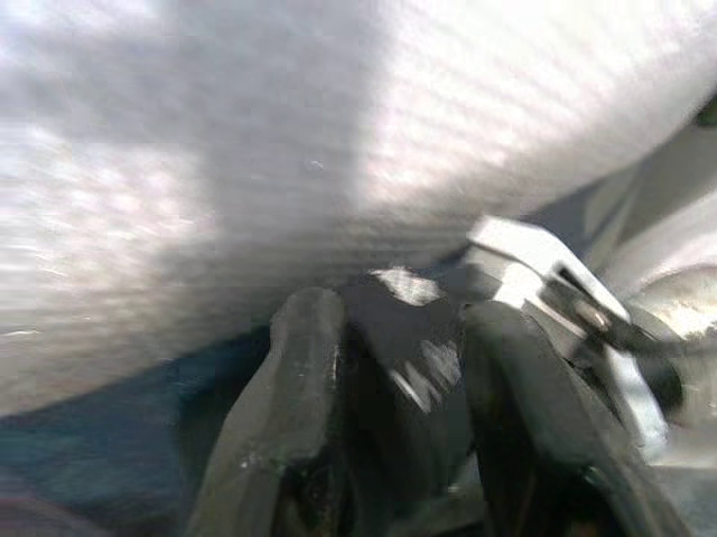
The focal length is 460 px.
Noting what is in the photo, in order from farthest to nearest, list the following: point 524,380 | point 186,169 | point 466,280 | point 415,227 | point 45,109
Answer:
point 415,227 → point 466,280 → point 186,169 → point 45,109 → point 524,380

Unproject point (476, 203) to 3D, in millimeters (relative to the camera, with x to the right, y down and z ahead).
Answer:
(50, -28, 202)

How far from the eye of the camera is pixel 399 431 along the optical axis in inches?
4.01

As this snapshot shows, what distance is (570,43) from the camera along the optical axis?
0.149 m

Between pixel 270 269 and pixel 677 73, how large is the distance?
0.202 m

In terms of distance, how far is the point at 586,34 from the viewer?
0.150m

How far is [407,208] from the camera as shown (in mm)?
178

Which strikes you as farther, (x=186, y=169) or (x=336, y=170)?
(x=336, y=170)

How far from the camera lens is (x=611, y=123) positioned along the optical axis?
0.690 feet

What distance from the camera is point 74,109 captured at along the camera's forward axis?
94 millimetres

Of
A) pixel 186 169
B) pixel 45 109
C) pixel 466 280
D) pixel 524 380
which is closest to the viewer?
pixel 524 380

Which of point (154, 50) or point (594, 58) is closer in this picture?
point (154, 50)

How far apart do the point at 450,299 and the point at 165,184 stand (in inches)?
3.28

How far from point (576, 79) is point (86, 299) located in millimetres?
181

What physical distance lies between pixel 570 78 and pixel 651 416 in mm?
125

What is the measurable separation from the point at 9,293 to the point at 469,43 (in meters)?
0.144

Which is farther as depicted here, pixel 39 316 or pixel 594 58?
pixel 594 58

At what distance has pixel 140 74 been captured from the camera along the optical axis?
0.311ft

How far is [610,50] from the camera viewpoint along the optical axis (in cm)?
16.4

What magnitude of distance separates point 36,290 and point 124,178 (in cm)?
4.5

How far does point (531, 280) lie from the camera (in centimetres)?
14.4

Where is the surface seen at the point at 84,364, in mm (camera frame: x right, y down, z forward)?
(-102, 36, 165)

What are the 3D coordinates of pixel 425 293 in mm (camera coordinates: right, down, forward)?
(18, 8, 131)
